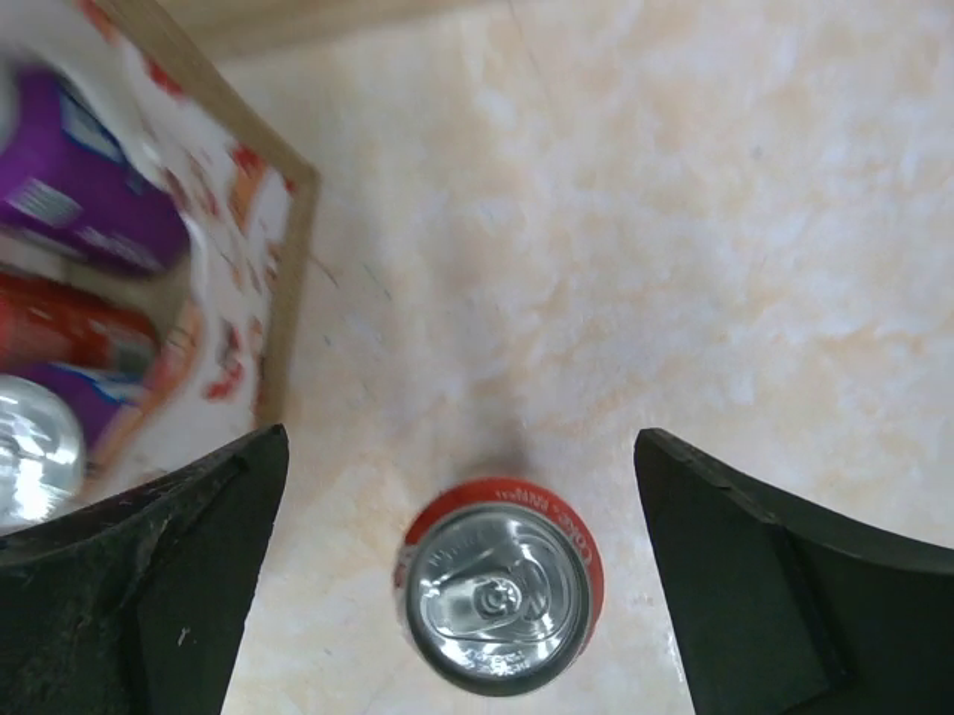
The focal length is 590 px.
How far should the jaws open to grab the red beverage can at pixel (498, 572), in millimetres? It's about 59 millimetres across.
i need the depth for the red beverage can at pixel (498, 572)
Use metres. 0.165 metres.
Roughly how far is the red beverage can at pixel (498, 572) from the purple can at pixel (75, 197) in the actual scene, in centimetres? Roughly 20.8 centimetres.
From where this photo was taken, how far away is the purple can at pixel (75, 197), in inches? Close to 8.7 inches.
